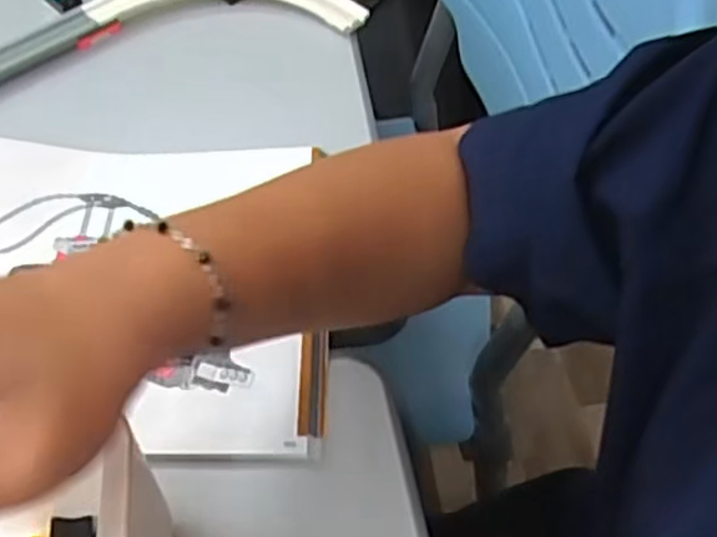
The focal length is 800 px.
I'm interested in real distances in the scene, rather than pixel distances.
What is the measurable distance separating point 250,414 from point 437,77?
62.0cm

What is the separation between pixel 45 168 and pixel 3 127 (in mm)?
95

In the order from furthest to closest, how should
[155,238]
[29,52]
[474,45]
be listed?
1. [474,45]
2. [29,52]
3. [155,238]

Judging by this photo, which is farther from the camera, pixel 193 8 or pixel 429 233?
pixel 193 8

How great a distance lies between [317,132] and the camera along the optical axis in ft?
1.991

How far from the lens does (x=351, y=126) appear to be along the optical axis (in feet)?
1.980

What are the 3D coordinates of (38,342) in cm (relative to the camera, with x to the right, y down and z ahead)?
(-7.5, 1.7, 18.6)

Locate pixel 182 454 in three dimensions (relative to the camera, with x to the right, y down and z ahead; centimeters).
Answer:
(-7.5, 8.0, 34.0)

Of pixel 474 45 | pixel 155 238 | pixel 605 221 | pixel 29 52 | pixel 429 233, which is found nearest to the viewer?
pixel 155 238

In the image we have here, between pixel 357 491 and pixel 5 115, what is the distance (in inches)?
14.14

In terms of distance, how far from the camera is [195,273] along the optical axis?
0.772ft

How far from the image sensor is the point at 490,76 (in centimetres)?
89.2

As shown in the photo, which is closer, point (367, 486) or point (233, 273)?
point (233, 273)

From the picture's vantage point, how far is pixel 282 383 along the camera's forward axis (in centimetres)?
36.3

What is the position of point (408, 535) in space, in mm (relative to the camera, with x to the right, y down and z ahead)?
(20, 106, 320)

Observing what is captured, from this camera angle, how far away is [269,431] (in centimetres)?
34.4

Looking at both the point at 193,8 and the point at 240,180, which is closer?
the point at 240,180

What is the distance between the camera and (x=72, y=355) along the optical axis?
0.189 meters

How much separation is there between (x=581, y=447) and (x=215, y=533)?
2.735 feet

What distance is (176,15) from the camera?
22.22 inches

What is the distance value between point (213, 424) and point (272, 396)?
29mm

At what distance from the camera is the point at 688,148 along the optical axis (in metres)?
0.263

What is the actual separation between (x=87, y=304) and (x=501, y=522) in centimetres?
34.0
